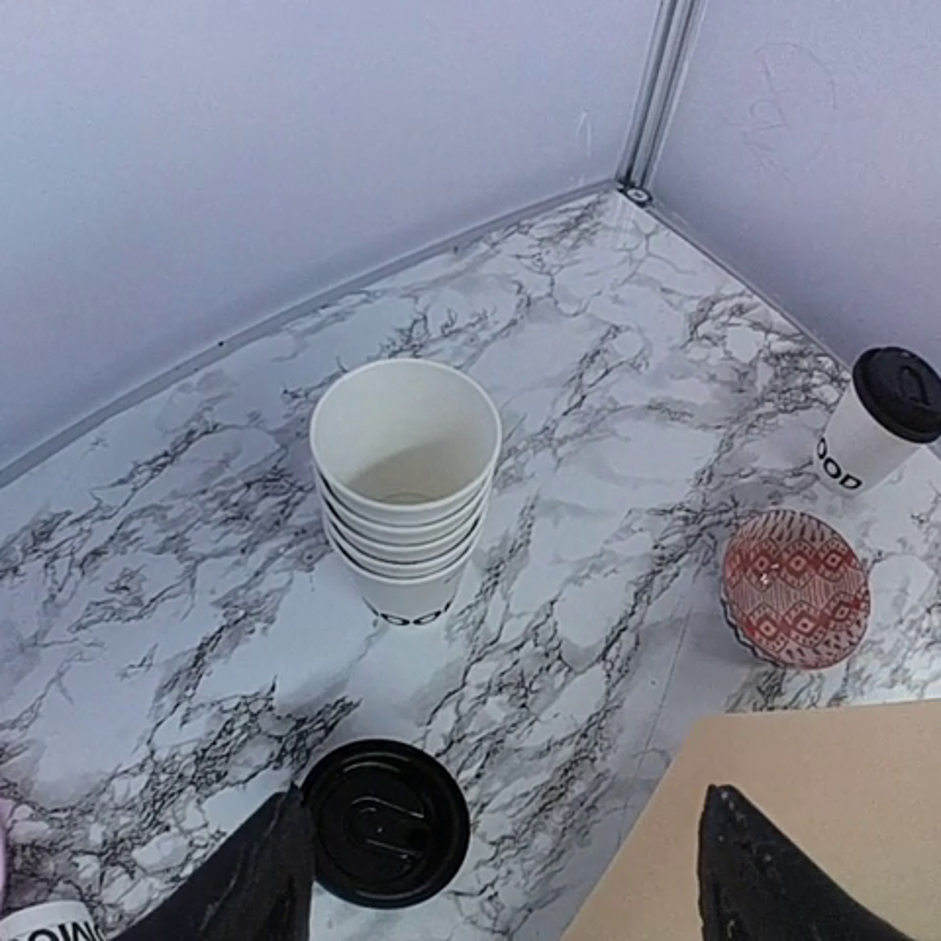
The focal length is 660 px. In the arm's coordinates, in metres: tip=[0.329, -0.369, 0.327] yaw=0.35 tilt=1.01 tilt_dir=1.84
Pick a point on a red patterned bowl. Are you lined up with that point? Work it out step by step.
Red patterned bowl: pixel (792, 579)
Where the gripper would land, going straight down: (450, 853)
Gap right in the picture ≈ 0.254 m
Gap up in the picture ≈ 0.182 m
Picture right, in the arm's axes = (cos(yaw), sin(yaw)) = (cos(0.35), sin(0.35)) = (0.939, 0.343)
Picture up, in the arm's axes = (-sin(yaw), cos(yaw)) = (-0.343, 0.939)
Move = gap right * picture right + gap up * picture up = 0.254 * (0.939, 0.343) + 0.182 * (-0.343, 0.939) = (0.176, 0.258) m
Target = tip + move = (0.329, -0.369) + (0.176, 0.258) = (0.505, -0.111) m
Distance to move = sqrt(0.176^2 + 0.258^2) = 0.312 m
Lined up (within 0.02 m)? 0.312 >= 0.02, so no
